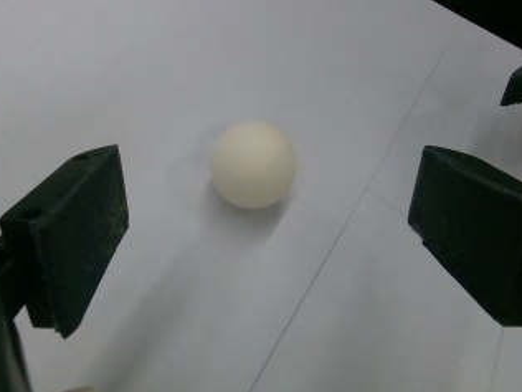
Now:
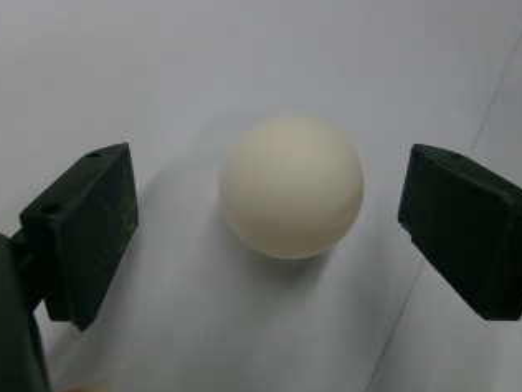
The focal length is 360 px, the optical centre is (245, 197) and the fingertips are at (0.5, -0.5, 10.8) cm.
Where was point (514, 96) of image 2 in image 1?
[420, 119]
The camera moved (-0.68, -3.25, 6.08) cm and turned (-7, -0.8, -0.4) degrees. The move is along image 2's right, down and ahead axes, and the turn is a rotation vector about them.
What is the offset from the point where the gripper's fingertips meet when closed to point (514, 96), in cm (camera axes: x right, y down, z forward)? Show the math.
In image 1: (420, 119)
Lens distortion: small
Corrected for the turn = (420, 119) rotated by (7, 0.8, 0.4) degrees = (433, 72)
Parallax in x = 433 − 514 = -81 px
Pixels from centre = 433 − 245 = 188 px
Depth = (focal length × move right − pixels from centre × move ahead) / parallax = (360 × (-0.68) − 188 × 6.08) / (-81) = (-244.8 − 1143.04) / (-81) = -1387.84 / (-81) = 17.1 cm
Right of the camera ≈ 13.0 cm
Down from the camera ≈ -4.8 cm
Offset = (right, down, depth) − fingertips = (13.0, -4.8, 17.1) − (0.5, -0.5, 10.8) = (12.5, -4.3, 6.3) cm
Would the fingertips close on that exact spot? no
